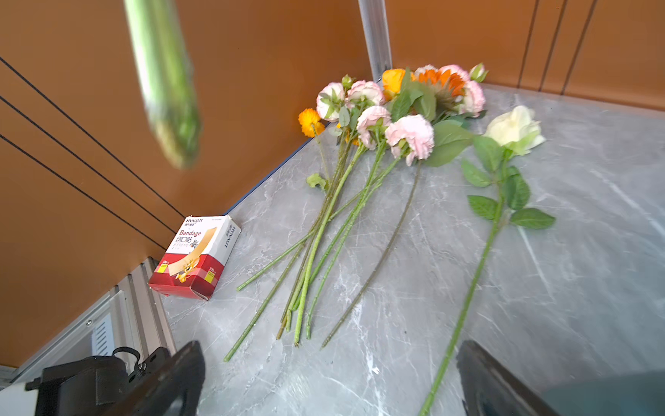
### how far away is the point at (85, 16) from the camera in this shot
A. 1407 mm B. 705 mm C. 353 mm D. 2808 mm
C.

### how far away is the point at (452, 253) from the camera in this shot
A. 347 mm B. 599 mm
A.

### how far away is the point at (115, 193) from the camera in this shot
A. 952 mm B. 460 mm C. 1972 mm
B.

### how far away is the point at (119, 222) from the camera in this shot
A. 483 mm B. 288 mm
A.

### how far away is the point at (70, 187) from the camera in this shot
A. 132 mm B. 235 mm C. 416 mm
C.

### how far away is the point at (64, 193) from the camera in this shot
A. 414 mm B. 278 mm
A.

